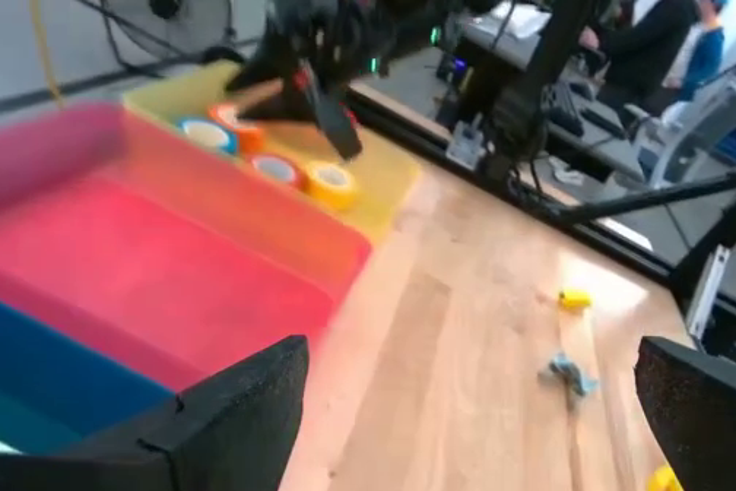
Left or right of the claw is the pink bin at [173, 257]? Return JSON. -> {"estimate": "left"}
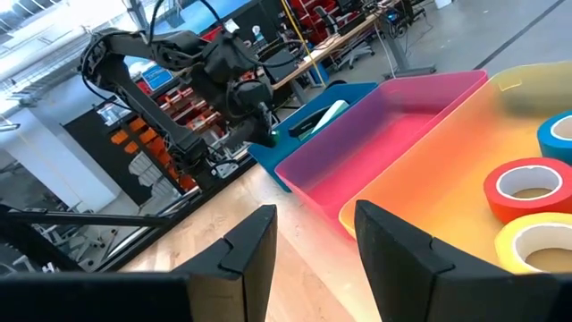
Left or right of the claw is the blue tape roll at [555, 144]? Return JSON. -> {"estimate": "right"}
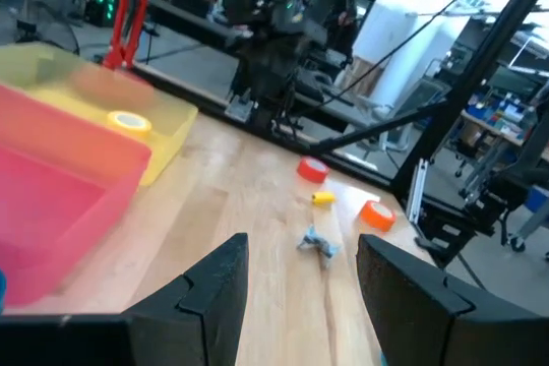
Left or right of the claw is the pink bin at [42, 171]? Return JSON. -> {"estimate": "left"}
